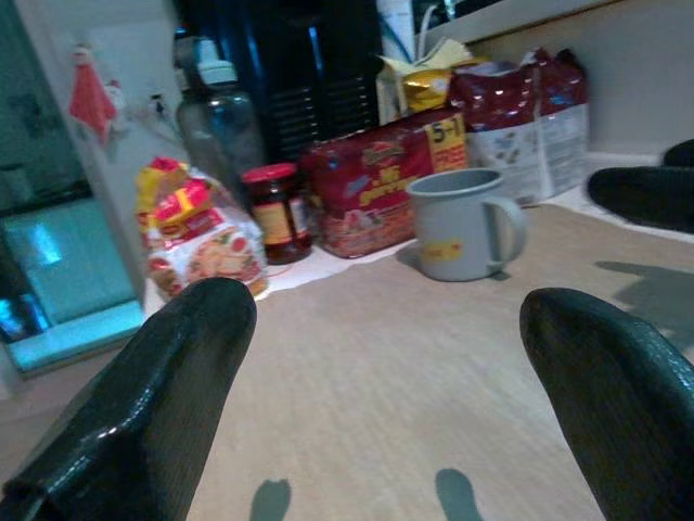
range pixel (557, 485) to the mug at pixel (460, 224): 214 mm
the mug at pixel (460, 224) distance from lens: 360 mm
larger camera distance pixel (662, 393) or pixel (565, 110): pixel (565, 110)
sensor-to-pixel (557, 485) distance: 186 mm
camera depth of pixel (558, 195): 534 mm
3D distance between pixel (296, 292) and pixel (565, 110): 379 mm
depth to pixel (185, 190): 406 mm
